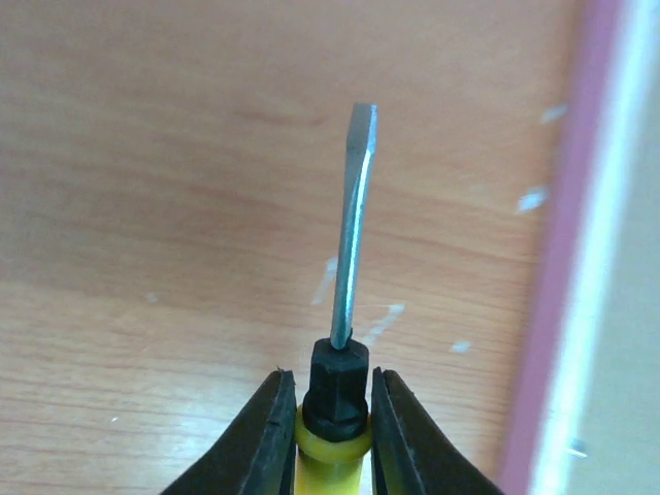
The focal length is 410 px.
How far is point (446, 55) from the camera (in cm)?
16.2
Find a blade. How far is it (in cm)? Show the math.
Position in the image: (357, 228)
Opposite edges: (344, 345), (364, 105)
Size in the image = √((364 − 344)² + (345 − 105)²) = 241 px
True size ≈ 4.9 cm
Depth = focal length × true size / size in the image = 410 × 4.9 / 241 = 8.3 cm
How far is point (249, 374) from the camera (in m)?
0.15
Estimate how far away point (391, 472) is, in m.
0.07
